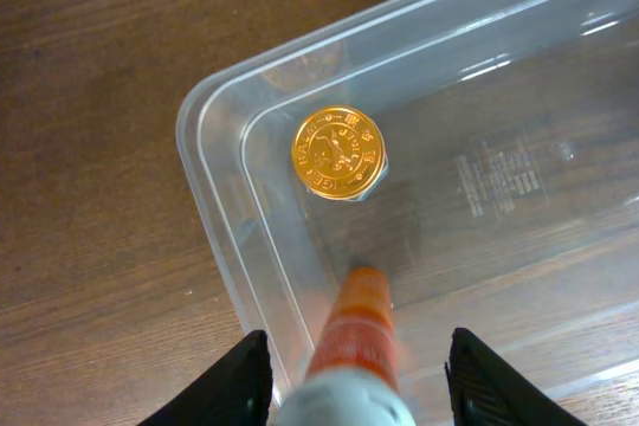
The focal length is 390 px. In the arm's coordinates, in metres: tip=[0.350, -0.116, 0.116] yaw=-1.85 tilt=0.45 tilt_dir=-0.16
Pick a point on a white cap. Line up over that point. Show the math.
White cap: pixel (344, 398)
Going straight down, the gripper lands at: (359, 349)
Gap right in the image ≈ -0.002 m
Gap up in the image ≈ -0.005 m
Image right, in the arm's axes = (cos(yaw), sin(yaw)) = (cos(-1.85), sin(-1.85)) = (-0.276, -0.961)
Image up, in the arm's axes = (-sin(yaw), cos(yaw)) = (0.961, -0.276)
Move = gap right × image right + gap up × image up = -0.002 × (-0.276, -0.961) + (-0.005) × (0.961, -0.276) = (-0.004, 0.003) m
Goal = tip + move = (0.350, -0.116) + (-0.004, 0.003) = (0.346, -0.113) m
Length of the move = √((-0.004)² + 0.003²) = 0.005 m
Lined up before the move (within 0.02 m)? 0.005 < 0.02, so yes
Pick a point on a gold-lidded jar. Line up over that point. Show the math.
Gold-lidded jar: pixel (340, 160)
Going straight down, the gripper lands at: (359, 349)
Gap right in the image ≈ -0.013 m
Gap up in the image ≈ 0.056 m
Image right, in the arm's axes = (cos(yaw), sin(yaw)) = (cos(-1.85), sin(-1.85)) = (-0.276, -0.961)
Image up, in the arm's axes = (-sin(yaw), cos(yaw)) = (0.961, -0.276)
Move = gap right × image right + gap up × image up = -0.013 × (-0.276, -0.961) + 0.056 × (0.961, -0.276) = (0.057, -0.003) m
Goal = tip + move = (0.350, -0.116) + (0.057, -0.003) = (0.407, -0.119) m
Length of the move = √(0.057² + (-0.003)²) = 0.057 m
Lined up before the move (within 0.02 m)? 0.057 ≥ 0.02, so no
